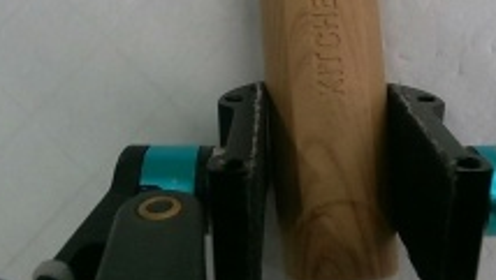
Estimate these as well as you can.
- Quick one: depth of the wooden handle at (323,40)?
- 86 millimetres
- how far away is the spot at pixel (228,89) from the camera in this shot
- 109 millimetres
- Please tell me the depth of the spot at pixel (383,211) as seen from the camera.
- 86 millimetres
- Where along the depth axis is the spot at pixel (107,227), counting from the camera?
- 74 millimetres
